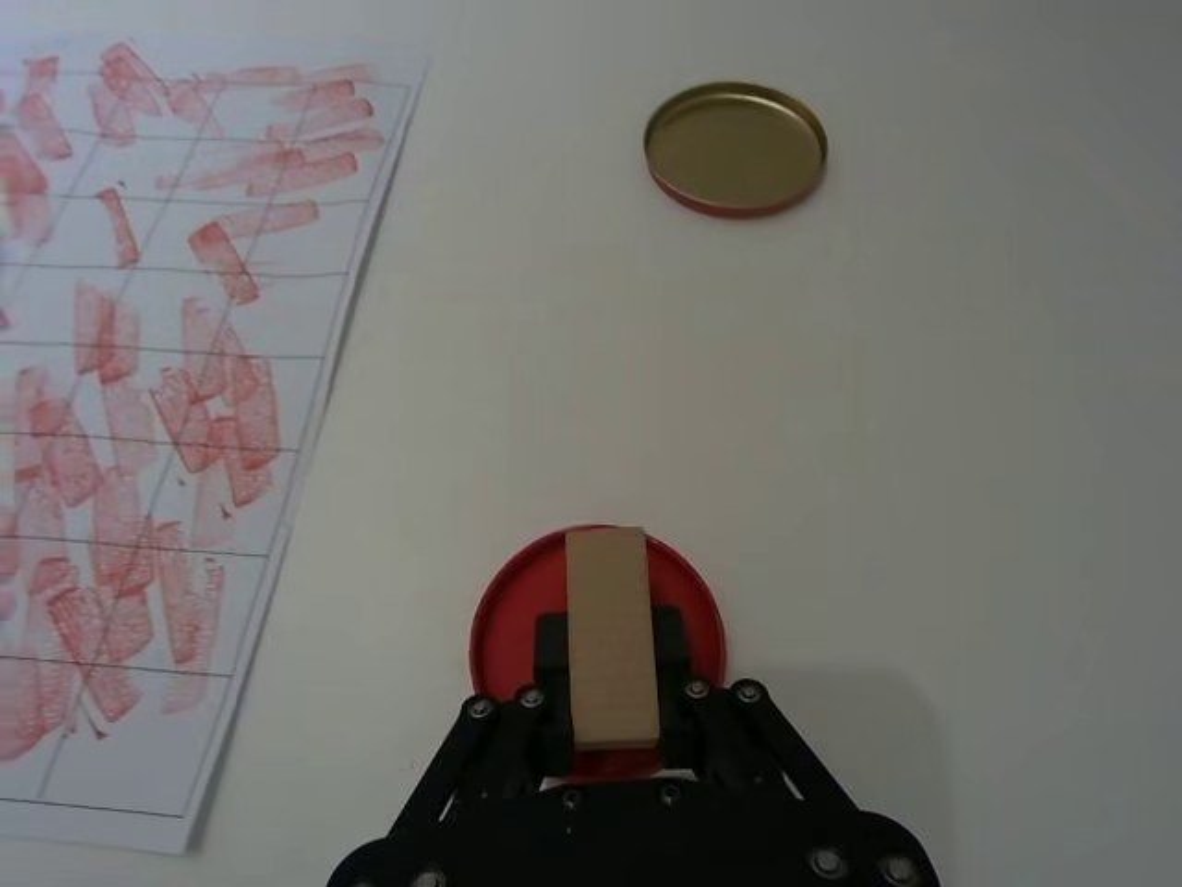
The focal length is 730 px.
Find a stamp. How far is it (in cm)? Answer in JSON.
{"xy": [608, 599], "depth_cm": 15.2}
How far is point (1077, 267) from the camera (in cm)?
23.3
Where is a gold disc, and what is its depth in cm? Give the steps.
Pixel: (737, 150)
Edges: (643, 149), (826, 149)
Span in pixels = 826 - 643 = 183 px
Actual span ≈ 6.5 cm
Depth = focal length · actual span / span in pixels = 730 · 6.5 / 183 = 25.9 cm
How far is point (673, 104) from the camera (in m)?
0.267
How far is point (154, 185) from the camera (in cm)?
26.2
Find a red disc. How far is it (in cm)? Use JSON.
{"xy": [503, 619], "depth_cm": 18.2}
